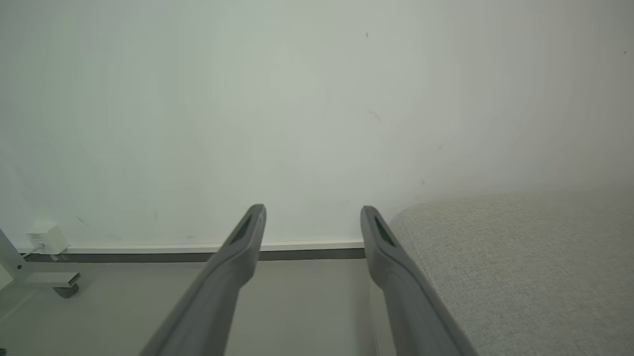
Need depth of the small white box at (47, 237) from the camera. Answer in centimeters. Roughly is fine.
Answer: about 72 centimeters
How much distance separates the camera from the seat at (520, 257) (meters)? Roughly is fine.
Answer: about 0.25 meters
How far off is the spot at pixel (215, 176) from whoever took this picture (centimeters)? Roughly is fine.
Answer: about 64 centimeters
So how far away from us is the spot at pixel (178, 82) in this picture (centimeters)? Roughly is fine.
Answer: about 53 centimeters
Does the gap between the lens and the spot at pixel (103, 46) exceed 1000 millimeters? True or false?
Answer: false
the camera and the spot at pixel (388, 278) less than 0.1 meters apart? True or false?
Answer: true
